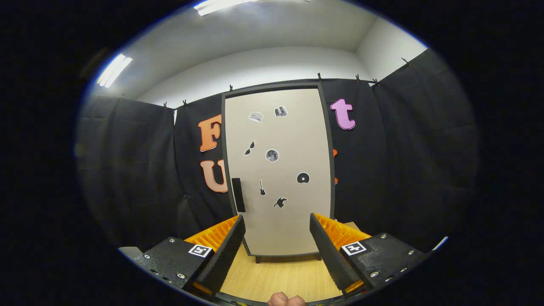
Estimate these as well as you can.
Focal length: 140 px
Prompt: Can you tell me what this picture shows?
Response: A wide fisheye view from a gripper facing a pale door in a dark frame, decorated with stickers and flanked by black curtains with large colourful letters.

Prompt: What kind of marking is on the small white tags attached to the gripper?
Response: Black-and-white square marker patterns

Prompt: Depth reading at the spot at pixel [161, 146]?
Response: The camera is 92.8 cm from the spot at pixel [161, 146].

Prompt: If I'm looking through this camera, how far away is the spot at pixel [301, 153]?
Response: Close to 45.1 cm.

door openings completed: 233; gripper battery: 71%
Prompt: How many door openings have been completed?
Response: 233 door openings have been completed.

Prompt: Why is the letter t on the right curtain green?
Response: The letter t isn't green; it is pinkish purple.

